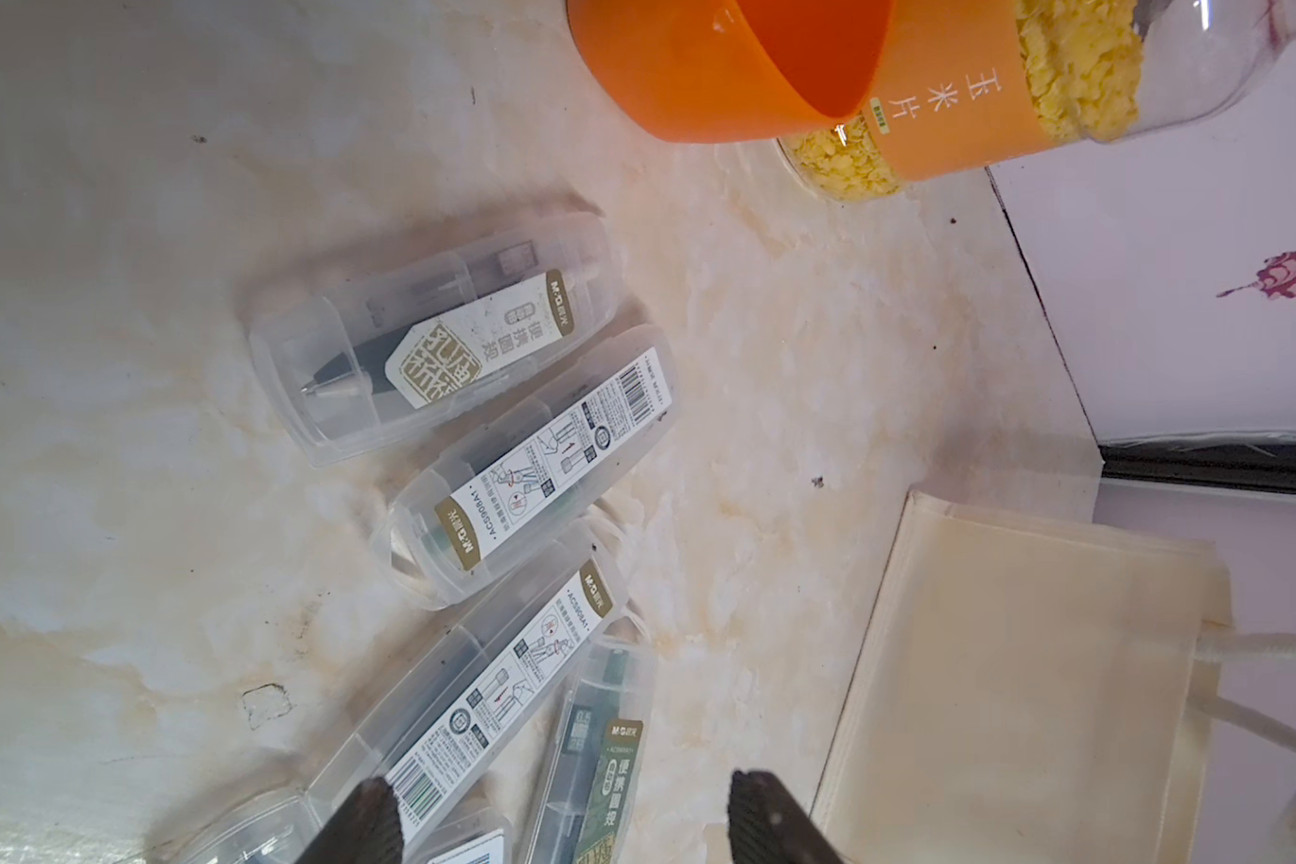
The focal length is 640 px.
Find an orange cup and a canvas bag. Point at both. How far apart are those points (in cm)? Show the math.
Orange cup: at (730, 16), depth ~ 18.5 cm
Canvas bag: at (1007, 801), depth ~ 33.6 cm
Difference across the image ~ 34.5 cm
Depth difference = 33.6 - 18.5 = 15.1 cm
Total distance = sqrt(difference across the image**2 + depth difference**2) = sqrt(34.5**2 + 15.1**2) = 37.7 cm
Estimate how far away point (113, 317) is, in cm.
16.0
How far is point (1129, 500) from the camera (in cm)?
79.2
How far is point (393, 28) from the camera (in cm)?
19.8
